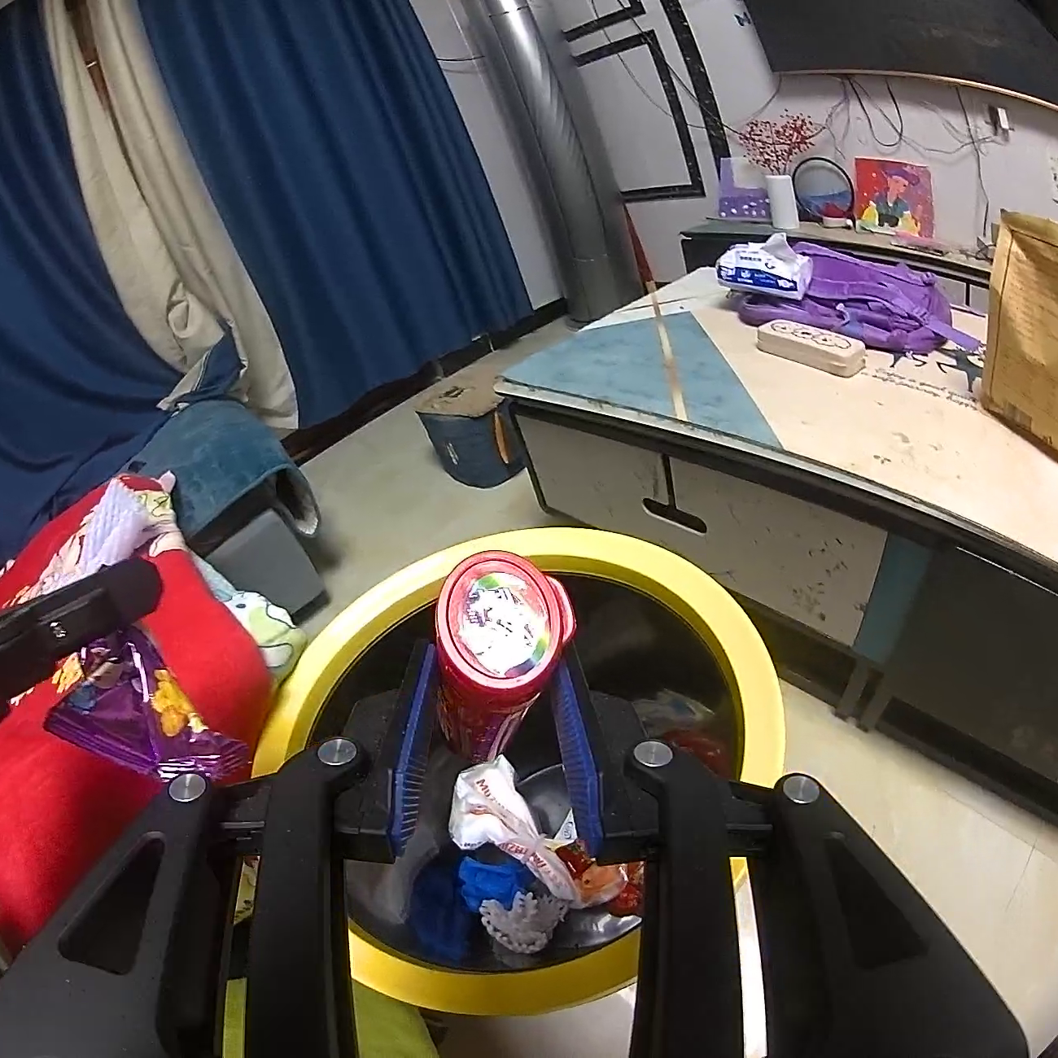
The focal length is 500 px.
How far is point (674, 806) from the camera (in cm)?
6.3
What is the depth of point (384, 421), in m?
1.952
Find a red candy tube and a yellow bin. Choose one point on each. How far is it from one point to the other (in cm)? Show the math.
Red candy tube: pixel (504, 622), depth: about 10.5 cm
Yellow bin: pixel (671, 585), depth: about 25.0 cm
Gap across the image: about 9.1 cm
Depth gap = 25.0 - 10.5 = 14.5 cm
Total distance = sqrt(gap across the image^2 + depth gap^2) = sqrt(9.1^2 + 14.5^2) = 17.1 cm
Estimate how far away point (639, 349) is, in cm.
70.9
